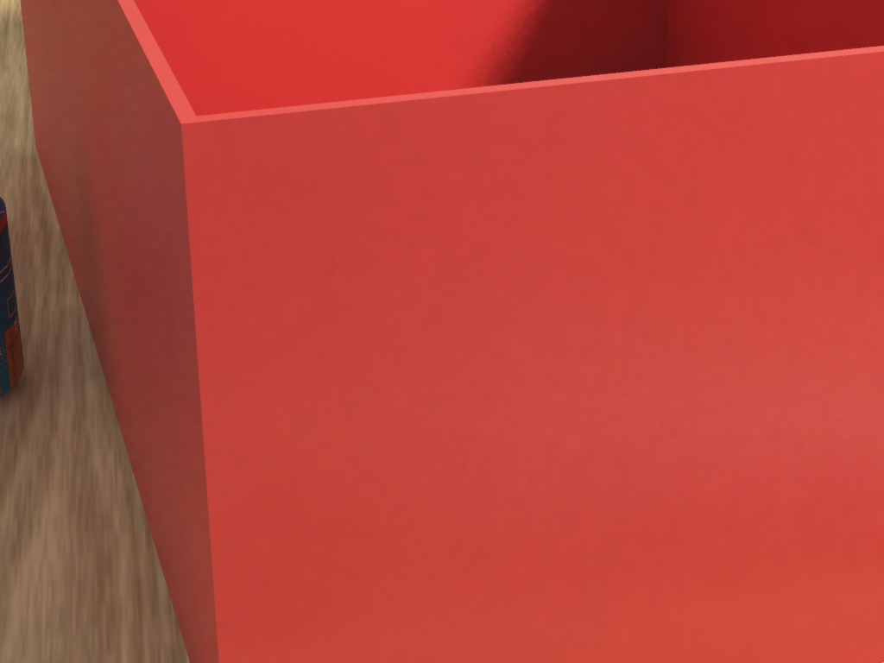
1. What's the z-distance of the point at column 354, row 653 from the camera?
58.2 cm
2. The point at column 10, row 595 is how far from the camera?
68.9 cm
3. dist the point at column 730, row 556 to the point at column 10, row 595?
26.4 cm
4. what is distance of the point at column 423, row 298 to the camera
53.7 cm
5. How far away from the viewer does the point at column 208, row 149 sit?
49.9 cm
